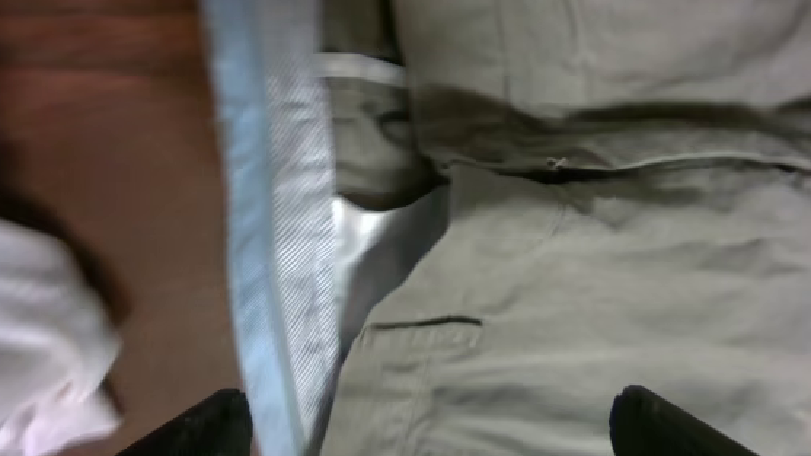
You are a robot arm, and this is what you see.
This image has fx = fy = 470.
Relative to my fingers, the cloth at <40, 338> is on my left.
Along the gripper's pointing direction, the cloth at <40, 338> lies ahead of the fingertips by 5 cm.
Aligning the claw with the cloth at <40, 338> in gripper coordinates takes 12 cm to the left and 2 cm down.
